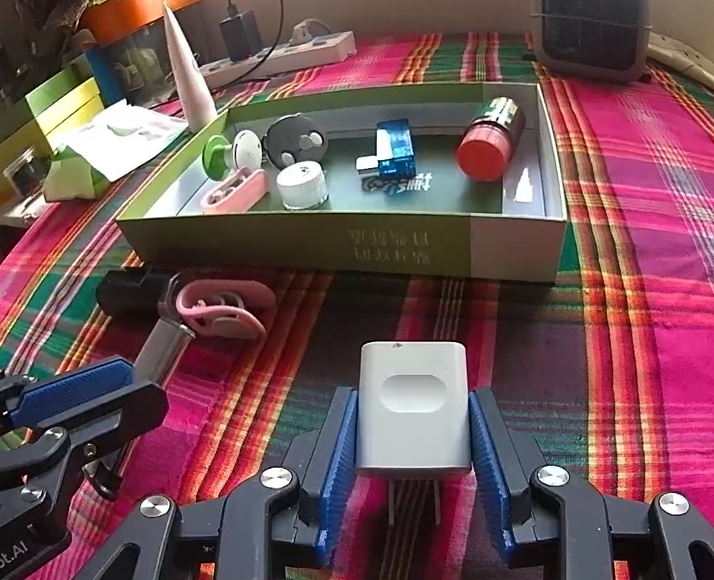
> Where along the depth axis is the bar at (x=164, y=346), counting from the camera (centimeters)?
14.9 cm
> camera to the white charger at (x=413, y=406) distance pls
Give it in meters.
0.111 m
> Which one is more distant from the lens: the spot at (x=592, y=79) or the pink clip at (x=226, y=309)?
The spot at (x=592, y=79)
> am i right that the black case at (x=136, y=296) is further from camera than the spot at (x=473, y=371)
Yes
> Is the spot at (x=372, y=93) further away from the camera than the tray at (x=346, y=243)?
Yes
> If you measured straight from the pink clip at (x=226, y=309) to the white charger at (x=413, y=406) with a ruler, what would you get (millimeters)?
96 mm
